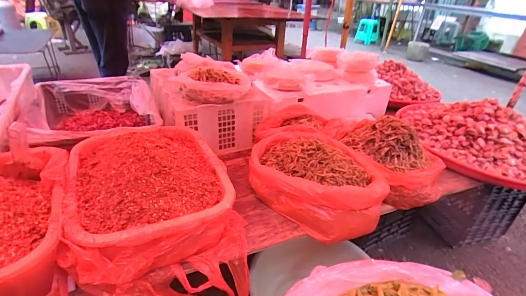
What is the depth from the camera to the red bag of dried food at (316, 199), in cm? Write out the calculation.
Opposite edges: (255, 144), (375, 228)
Actual size across the view ≈ 40.3 cm
Size in the image = sqrt((375 - 255)^2 + (228 - 144)^2) = 146 px
Focal length ≈ 290 px
Depth = focal length * actual size / size in the image = 290 * 40.3 / 146 = 80.0 cm
